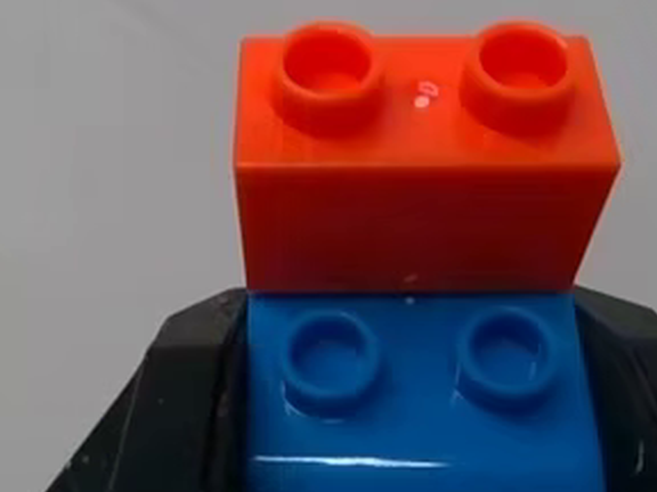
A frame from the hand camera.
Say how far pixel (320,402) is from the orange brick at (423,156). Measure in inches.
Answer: About 0.9 inches.
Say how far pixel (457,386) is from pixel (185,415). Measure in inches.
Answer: About 0.9 inches.
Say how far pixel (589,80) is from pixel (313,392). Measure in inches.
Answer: About 1.4 inches.
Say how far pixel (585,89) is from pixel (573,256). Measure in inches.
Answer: About 0.6 inches.
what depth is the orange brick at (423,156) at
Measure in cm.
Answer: About 7.4 centimetres.
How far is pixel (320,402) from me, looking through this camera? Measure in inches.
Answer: About 3.0 inches.
